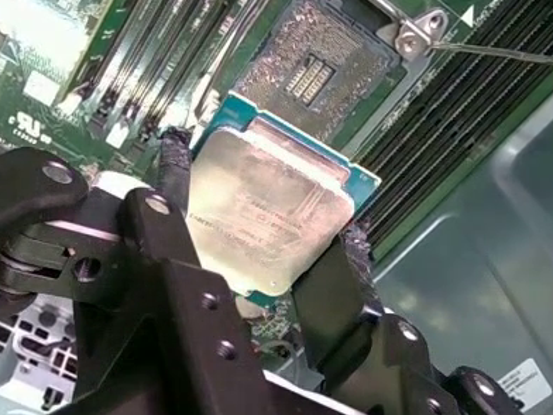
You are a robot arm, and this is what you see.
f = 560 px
Does the camera see the point at x=116, y=57 at a greater distance than the cpu at pixel x=267, y=209?
Yes.
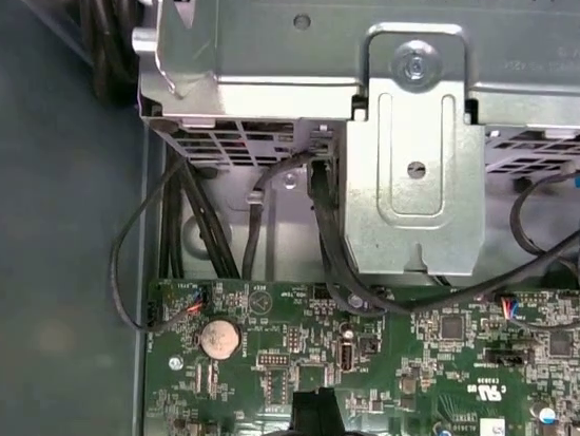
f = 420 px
Does the camera see the point at x=142, y=297 at a greater distance than the point at x=110, y=402?
Yes.
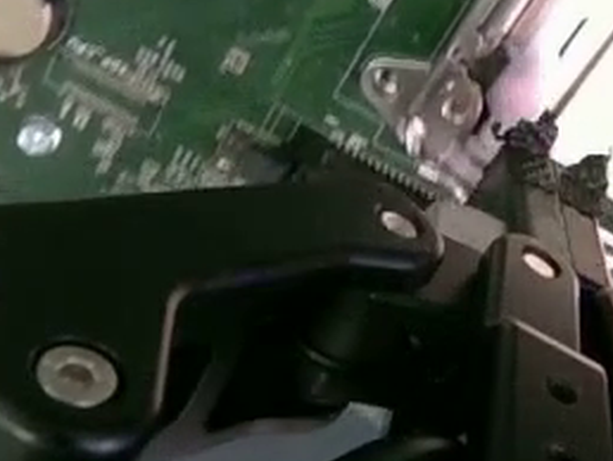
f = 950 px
Does the camera see the point at x=345, y=379 at a greater distance than the point at x=43, y=390?
Yes.
